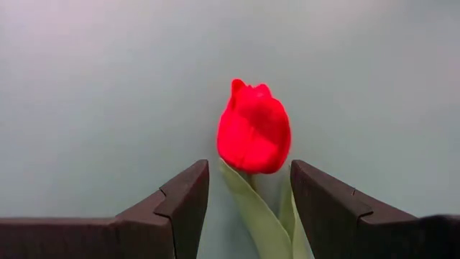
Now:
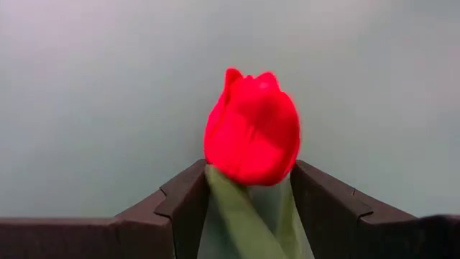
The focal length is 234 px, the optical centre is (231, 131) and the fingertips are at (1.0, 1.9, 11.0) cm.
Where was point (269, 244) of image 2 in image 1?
[272, 224]
